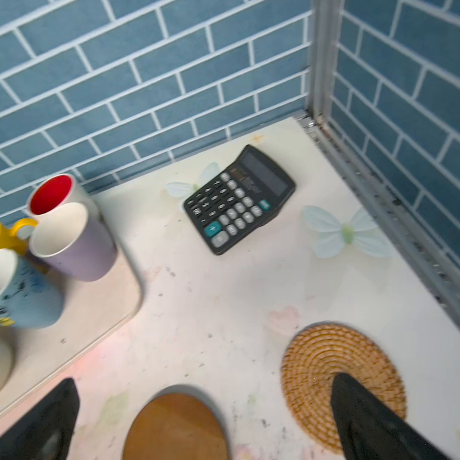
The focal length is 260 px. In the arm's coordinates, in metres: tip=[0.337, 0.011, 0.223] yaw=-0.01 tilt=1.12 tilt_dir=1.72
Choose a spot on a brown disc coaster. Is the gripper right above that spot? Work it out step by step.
Brown disc coaster: pixel (176, 426)
Going straight down, the gripper lands at: (262, 422)
Offset right in the picture: about -0.088 m
Offset up in the picture: about -0.002 m
Picture right, in the arm's axes = (cos(yaw), sin(yaw)) = (cos(-0.01), sin(-0.01)) = (1.000, -0.010)
Picture up, in the arm's axes = (-sin(yaw), cos(yaw)) = (0.010, 1.000)
Move = offset right * picture right + offset up * picture up = -0.088 * (1.000, -0.010) + (-0.002) * (0.010, 1.000) = (-0.088, -0.001) m
Goal = tip + move = (0.337, 0.011) + (-0.088, -0.001) = (0.249, 0.010) m
Distance to move = sqrt((-0.088)^2 + (-0.001)^2) = 0.088 m
Lined up (within 0.02 m)? 0.088 >= 0.02, so no
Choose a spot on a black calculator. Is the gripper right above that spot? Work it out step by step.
Black calculator: pixel (239, 199)
Going straight down, the gripper lands at: (262, 422)
Offset right in the picture: about 0.006 m, after correcting for the viewing angle (in raw pixels, the point is left of the landing spot)
Offset up in the picture: about 0.258 m
Picture right, in the arm's axes = (cos(yaw), sin(yaw)) = (cos(-0.01), sin(-0.01)) = (1.000, -0.010)
Picture up, in the arm's axes = (-sin(yaw), cos(yaw)) = (0.010, 1.000)
Move = offset right * picture right + offset up * picture up = 0.006 * (1.000, -0.010) + 0.258 * (0.010, 1.000) = (0.009, 0.258) m
Goal = tip + move = (0.337, 0.011) + (0.009, 0.258) = (0.346, 0.269) m
Distance to move = sqrt(0.009^2 + 0.258^2) = 0.258 m
Lined up (within 0.02 m)? 0.258 >= 0.02, so no
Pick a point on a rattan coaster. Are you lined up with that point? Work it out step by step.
Rattan coaster: pixel (341, 358)
Going straight down, the gripper lands at: (262, 422)
Offset right in the picture: about 0.087 m
Offset up in the picture: about 0.050 m
Picture right, in the arm's axes = (cos(yaw), sin(yaw)) = (cos(-0.01), sin(-0.01)) = (1.000, -0.010)
Picture up, in the arm's axes = (-sin(yaw), cos(yaw)) = (0.010, 1.000)
Move = offset right * picture right + offset up * picture up = 0.087 * (1.000, -0.010) + 0.050 * (0.010, 1.000) = (0.087, 0.049) m
Goal = tip + move = (0.337, 0.011) + (0.087, 0.049) = (0.424, 0.060) m
Distance to move = sqrt(0.087^2 + 0.049^2) = 0.100 m
Lined up (within 0.02 m)? 0.100 >= 0.02, so no
